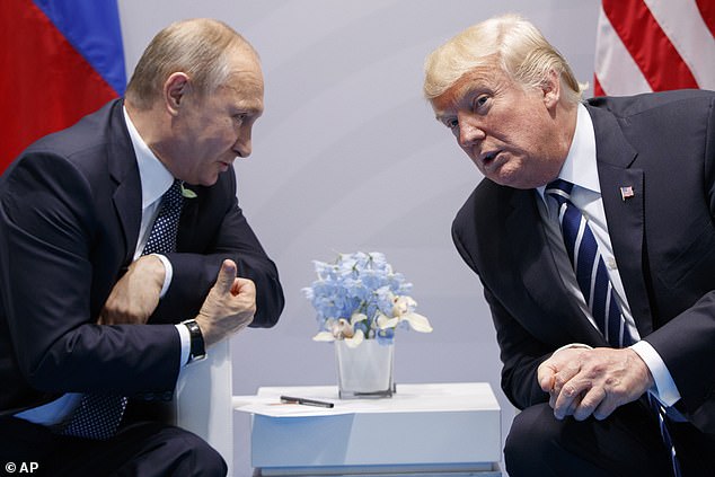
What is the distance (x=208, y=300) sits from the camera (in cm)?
247

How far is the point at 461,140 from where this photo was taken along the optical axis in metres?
2.46

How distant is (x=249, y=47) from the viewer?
2.62 meters

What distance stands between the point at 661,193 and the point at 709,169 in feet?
0.37

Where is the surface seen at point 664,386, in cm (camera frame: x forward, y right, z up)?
(215, 62, -30)

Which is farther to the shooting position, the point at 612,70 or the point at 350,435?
the point at 612,70

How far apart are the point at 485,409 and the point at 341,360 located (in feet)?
1.48

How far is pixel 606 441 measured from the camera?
2.30 meters

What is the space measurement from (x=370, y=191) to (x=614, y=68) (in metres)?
0.97

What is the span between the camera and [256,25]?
3934 mm

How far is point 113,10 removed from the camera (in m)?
3.85

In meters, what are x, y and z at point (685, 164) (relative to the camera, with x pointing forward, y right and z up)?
(2.34, 0.72, 0.16)

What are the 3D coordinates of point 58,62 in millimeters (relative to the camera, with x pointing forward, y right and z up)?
(3859, -1080, 635)

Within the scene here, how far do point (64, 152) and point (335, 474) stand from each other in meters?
1.04

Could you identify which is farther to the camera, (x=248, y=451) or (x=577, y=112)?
(x=248, y=451)

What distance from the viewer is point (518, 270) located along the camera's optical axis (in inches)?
98.7

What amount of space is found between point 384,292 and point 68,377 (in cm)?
96

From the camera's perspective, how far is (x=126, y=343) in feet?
7.63

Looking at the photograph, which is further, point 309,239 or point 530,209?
point 309,239

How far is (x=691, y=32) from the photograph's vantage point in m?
3.69

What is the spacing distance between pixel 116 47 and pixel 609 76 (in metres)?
1.76
